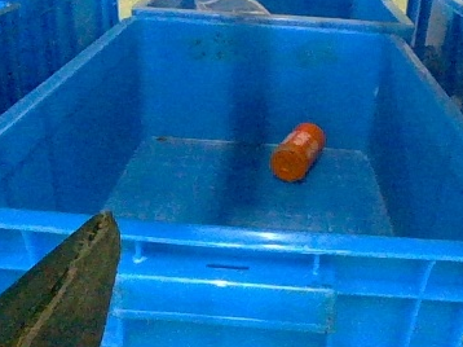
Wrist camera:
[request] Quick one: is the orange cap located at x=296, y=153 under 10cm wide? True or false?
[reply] true
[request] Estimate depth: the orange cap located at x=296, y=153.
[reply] Close to 58.7cm.
